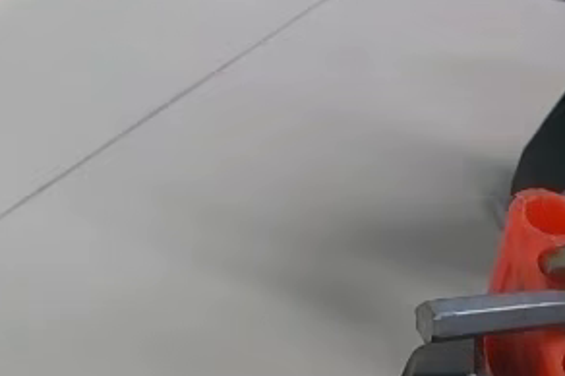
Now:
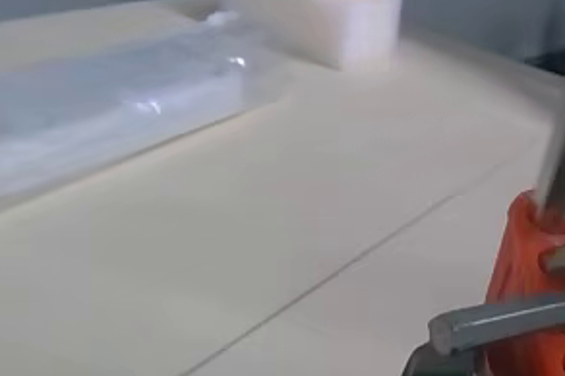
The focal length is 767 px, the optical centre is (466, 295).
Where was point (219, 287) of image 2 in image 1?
[71, 116]
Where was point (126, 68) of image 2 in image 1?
out of view
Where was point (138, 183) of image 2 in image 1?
out of view
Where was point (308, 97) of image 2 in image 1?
out of view
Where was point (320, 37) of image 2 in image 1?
out of view
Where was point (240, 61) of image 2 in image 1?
out of view
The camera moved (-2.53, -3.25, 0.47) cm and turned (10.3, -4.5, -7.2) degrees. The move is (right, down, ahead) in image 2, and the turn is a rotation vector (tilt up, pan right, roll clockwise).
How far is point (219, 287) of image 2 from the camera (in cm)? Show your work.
In image 1: (71, 116)
Lens distortion: too large to triangulate
Depth by eye ≈ 34.1 cm
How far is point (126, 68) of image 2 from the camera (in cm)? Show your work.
In image 1: out of view, so can't triangulate
Depth by eye ≈ 44.1 cm
